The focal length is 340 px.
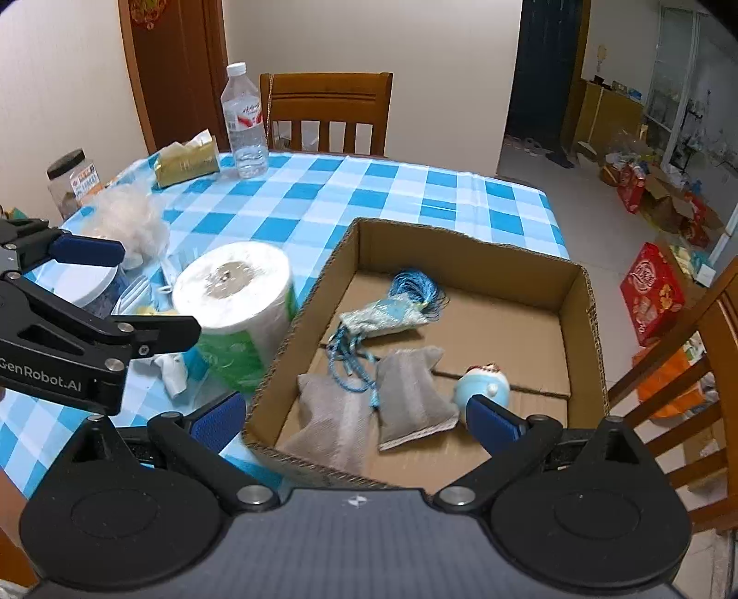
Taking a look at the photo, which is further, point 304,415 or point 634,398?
point 634,398

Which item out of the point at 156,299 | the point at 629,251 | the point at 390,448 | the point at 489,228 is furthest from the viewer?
the point at 629,251

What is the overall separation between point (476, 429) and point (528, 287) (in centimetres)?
27.4

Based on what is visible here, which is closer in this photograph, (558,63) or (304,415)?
(304,415)

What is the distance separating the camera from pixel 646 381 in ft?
3.458

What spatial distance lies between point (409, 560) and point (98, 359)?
111 millimetres

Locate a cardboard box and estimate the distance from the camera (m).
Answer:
(461,257), 0.348 m

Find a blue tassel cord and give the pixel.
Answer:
(382, 317)

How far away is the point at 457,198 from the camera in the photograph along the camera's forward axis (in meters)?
0.536

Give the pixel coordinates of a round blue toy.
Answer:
(482,387)

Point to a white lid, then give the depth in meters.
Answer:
(92, 286), 0.305 meters

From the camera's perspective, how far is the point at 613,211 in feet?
6.859

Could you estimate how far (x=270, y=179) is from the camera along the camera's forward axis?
0.583 metres

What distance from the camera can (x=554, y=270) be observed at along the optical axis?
0.321 metres

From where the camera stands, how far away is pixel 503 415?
0.105 m

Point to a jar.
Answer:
(74,180)

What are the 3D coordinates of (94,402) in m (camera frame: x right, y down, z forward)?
(-0.089, 0.029, 0.088)

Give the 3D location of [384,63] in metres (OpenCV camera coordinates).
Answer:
(0.154, -1.478, 1.607)

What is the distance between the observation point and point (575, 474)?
55 millimetres

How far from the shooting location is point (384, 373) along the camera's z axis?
288mm

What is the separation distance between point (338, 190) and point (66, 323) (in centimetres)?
50.7

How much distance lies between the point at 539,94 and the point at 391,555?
412.7 centimetres
